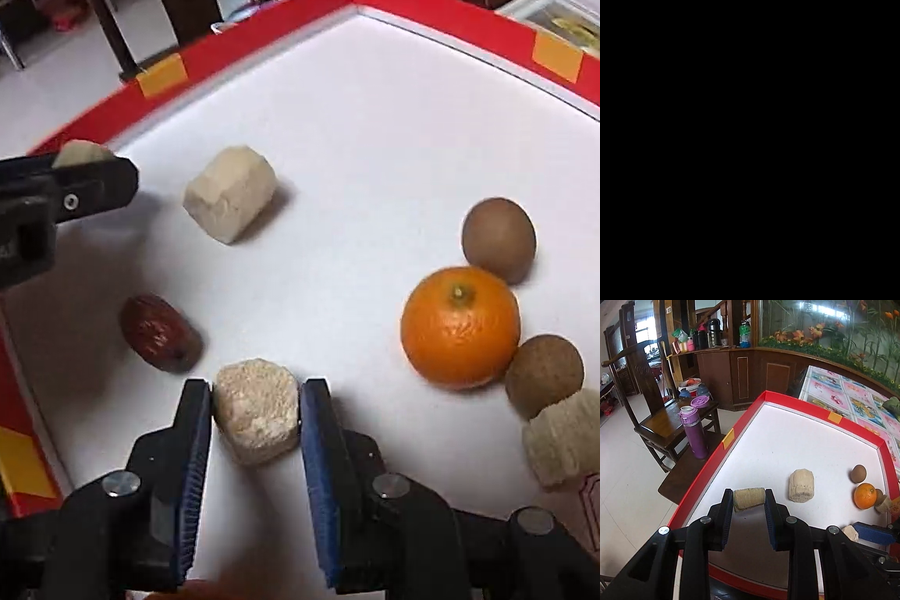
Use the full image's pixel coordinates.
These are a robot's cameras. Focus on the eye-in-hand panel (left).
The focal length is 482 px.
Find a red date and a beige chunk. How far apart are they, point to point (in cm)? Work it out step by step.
Red date: at (159, 331), depth ~ 14.0 cm
Beige chunk: at (575, 437), depth ~ 8.5 cm
Difference in the image plane ~ 10.2 cm
Depth difference = 14.0 - 8.5 = 5.5 cm
Distance = sqrt(difference in the image plane**2 + depth difference**2) = sqrt(10.2**2 + 5.5**2) = 11.6 cm
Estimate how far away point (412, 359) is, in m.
0.117
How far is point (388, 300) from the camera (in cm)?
14.3
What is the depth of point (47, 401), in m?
0.154
